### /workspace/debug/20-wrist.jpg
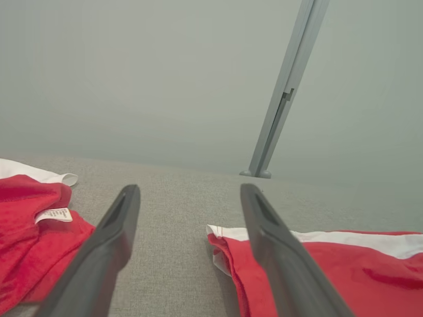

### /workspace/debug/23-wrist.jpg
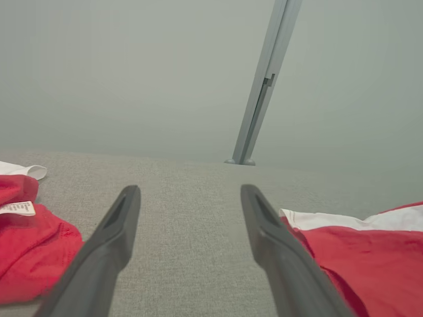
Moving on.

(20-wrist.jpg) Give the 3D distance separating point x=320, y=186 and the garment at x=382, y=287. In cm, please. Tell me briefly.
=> The distance is about 27.1 centimeters.
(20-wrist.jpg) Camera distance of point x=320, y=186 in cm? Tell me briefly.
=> Depth: 51.5 centimeters.
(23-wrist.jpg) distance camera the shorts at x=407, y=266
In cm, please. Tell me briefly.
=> Roughly 26.2 centimeters.
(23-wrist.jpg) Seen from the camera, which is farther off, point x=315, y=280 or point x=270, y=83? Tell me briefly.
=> It's point x=270, y=83.
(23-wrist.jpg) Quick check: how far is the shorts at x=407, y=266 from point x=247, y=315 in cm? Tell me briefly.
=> I get 17.6 centimeters.
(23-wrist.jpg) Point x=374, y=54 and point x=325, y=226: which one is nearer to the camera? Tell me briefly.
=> Point x=325, y=226 sits closer.
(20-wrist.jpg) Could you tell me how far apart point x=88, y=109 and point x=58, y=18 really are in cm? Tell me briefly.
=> Somewhere around 21.3 centimeters.
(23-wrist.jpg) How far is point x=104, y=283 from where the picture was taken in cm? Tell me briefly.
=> The depth is 6.7 centimeters.
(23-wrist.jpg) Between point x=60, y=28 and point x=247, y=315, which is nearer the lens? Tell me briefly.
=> That would be point x=247, y=315.
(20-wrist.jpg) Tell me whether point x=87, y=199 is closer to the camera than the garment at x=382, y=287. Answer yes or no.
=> no
